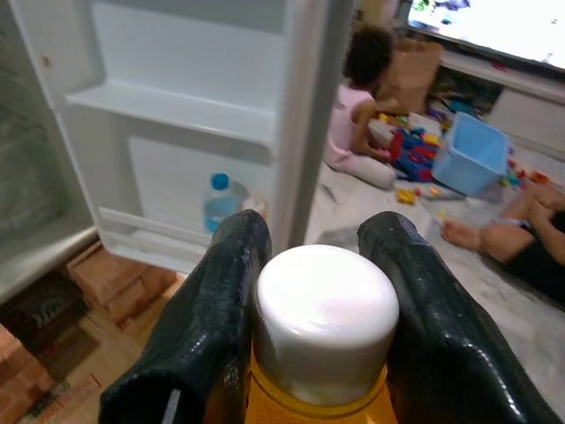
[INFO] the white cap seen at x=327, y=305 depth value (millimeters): 67
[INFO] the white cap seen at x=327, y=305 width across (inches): 1
